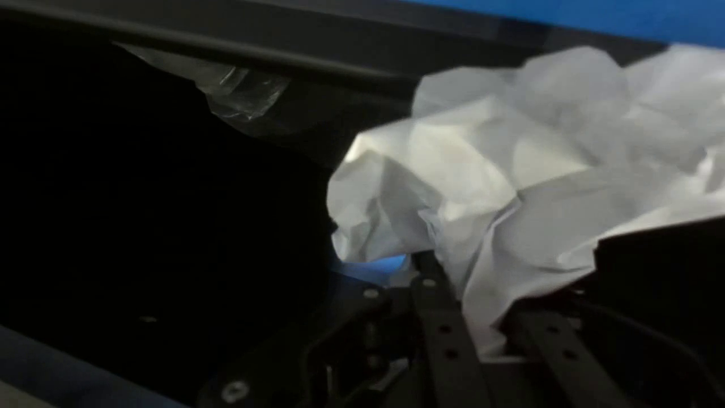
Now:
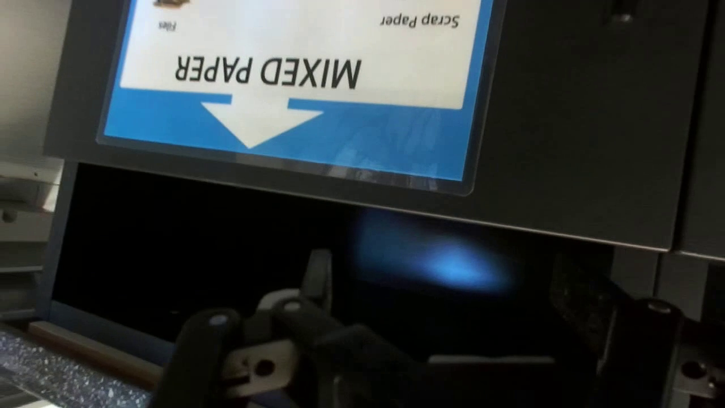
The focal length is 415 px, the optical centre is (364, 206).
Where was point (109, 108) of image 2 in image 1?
out of view
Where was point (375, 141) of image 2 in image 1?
out of view
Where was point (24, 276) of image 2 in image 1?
out of view
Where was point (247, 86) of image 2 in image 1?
out of view
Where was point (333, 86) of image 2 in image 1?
out of view
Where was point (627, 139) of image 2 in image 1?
out of view
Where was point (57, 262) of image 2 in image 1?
out of view
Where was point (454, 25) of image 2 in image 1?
out of view
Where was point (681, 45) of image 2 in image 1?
out of view
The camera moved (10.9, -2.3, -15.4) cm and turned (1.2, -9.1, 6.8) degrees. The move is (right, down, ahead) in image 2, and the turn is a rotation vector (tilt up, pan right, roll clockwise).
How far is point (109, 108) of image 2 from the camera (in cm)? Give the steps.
Same point in image 1: out of view, so can't triangulate
Depth by eye ≈ 32.6 cm
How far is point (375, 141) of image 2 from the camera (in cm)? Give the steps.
Same point in image 1: out of view, so can't triangulate
Depth by eye ≈ 24.2 cm
